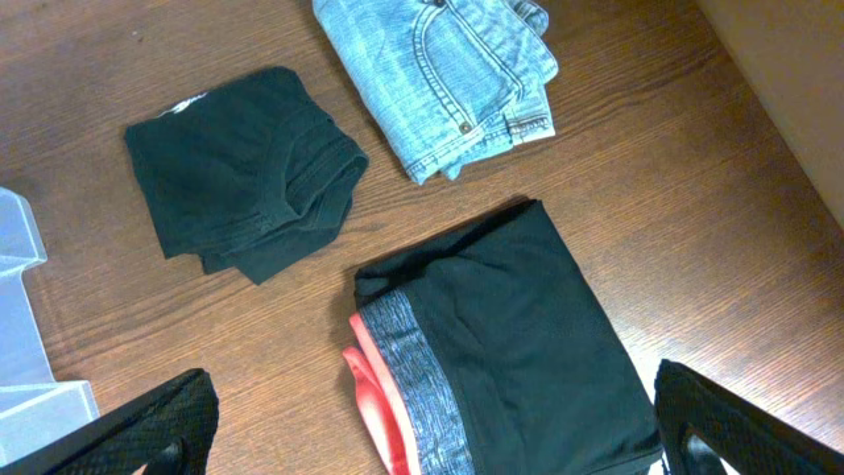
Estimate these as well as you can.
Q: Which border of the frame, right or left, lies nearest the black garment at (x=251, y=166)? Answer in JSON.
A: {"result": "left"}
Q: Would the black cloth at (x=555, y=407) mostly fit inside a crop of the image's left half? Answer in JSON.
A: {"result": "no"}
